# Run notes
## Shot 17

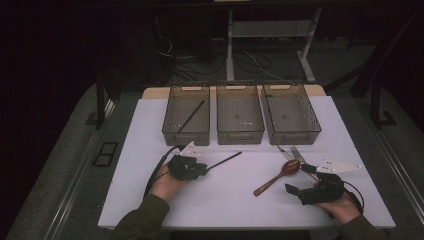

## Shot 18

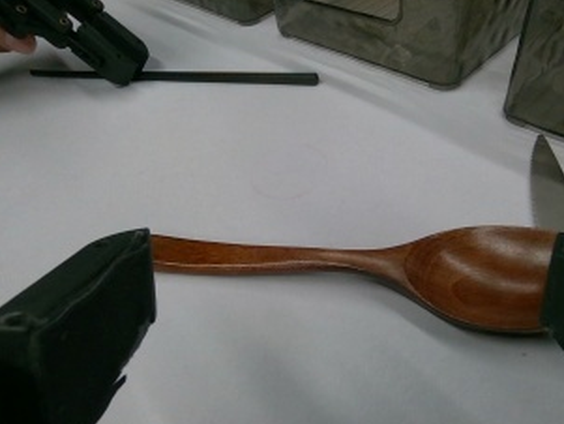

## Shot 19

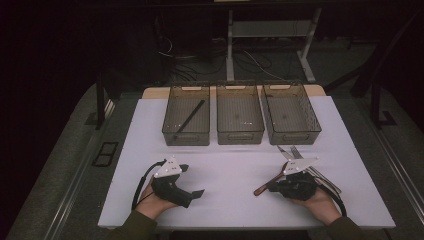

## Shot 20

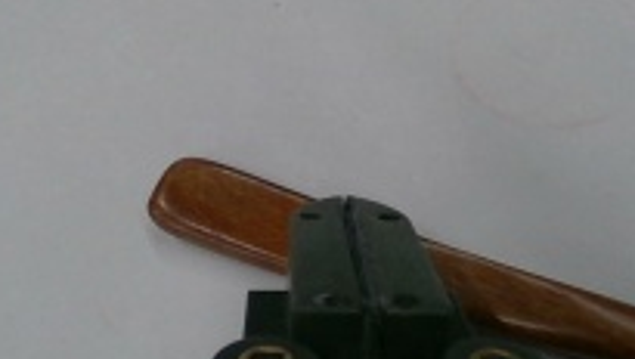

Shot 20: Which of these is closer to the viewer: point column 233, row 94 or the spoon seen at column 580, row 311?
Looks like the spoon seen at column 580, row 311.
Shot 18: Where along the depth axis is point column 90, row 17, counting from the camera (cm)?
Depth: 27.9 cm.
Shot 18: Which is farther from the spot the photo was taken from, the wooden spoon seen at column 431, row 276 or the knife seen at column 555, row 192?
I think the knife.
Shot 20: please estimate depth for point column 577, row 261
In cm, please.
It's 11.9 cm away.
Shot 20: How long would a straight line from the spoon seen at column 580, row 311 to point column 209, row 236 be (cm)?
Roughly 6.4 cm.
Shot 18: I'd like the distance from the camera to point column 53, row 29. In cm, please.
Somewhere near 26.0 cm.
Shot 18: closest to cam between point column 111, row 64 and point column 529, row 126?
Going with point column 529, row 126.
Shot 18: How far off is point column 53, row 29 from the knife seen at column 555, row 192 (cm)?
About 29.3 cm.
